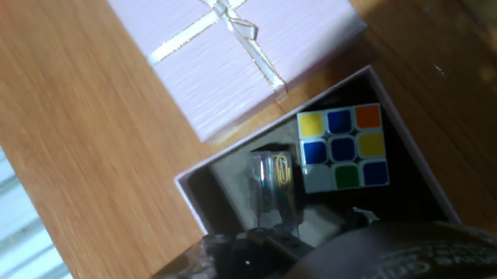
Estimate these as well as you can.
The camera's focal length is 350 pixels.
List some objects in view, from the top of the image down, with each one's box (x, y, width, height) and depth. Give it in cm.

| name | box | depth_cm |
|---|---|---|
| lilac gift box lid | [108, 0, 259, 142] | 26.6 |
| open gift box | [176, 67, 284, 179] | 28.9 |
| rubik's cube | [297, 103, 92, 90] | 23.3 |
| clear plastic case | [248, 151, 50, 85] | 24.8 |

